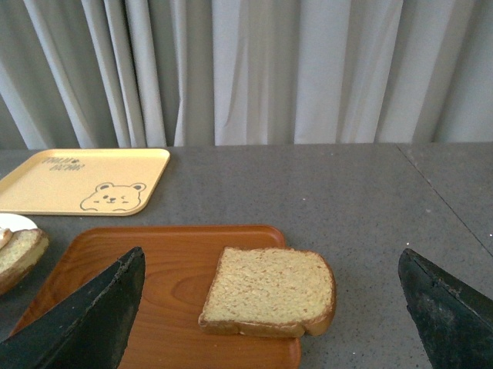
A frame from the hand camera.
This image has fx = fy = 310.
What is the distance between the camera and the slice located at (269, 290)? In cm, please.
approximately 35.0cm
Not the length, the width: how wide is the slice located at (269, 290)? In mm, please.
approximately 144mm
